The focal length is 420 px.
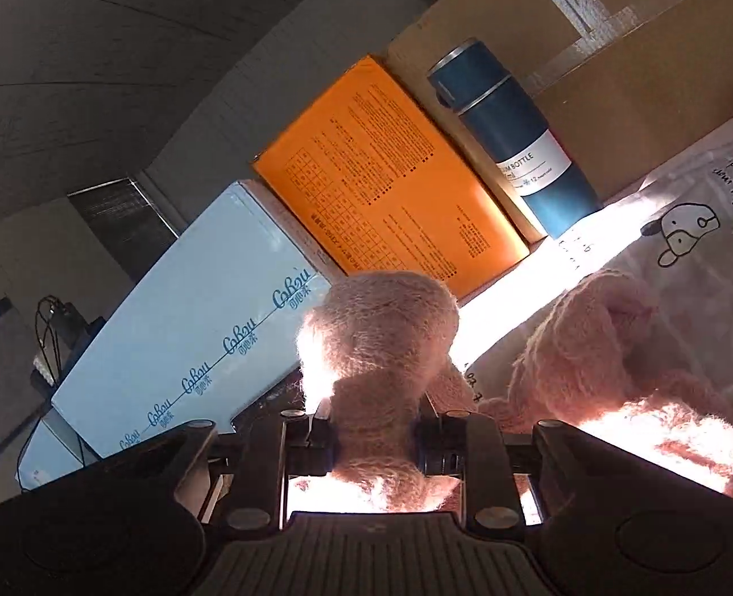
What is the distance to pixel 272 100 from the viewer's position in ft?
12.182

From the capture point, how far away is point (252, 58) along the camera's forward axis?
11.686ft

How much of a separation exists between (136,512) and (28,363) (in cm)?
290.9

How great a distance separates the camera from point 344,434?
0.113m

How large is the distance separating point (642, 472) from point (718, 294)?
19.4cm

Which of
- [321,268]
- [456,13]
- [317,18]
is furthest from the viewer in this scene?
[317,18]

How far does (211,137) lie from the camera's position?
3.912 metres

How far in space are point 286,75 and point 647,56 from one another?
154.93 inches

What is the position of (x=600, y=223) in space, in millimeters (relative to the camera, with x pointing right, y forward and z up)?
(195, 311, 62)

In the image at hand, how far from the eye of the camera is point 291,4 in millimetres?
3249

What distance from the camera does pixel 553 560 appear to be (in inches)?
1.78

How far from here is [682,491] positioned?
5.2 cm

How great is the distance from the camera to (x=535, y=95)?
0.367 meters

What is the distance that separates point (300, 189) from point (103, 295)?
10.299ft

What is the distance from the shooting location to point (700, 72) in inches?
11.37

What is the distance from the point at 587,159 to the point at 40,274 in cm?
335.9

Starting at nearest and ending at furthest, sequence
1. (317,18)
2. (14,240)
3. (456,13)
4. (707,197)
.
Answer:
(707,197) → (456,13) → (14,240) → (317,18)

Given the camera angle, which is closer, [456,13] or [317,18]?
[456,13]

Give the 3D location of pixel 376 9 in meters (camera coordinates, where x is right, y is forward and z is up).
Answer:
(0.084, 3.257, 2.653)

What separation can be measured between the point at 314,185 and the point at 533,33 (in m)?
0.294

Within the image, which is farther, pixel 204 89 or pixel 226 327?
pixel 204 89

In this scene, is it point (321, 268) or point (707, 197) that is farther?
point (321, 268)

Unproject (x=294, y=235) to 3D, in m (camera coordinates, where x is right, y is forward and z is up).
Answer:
(-0.080, 0.462, 0.069)
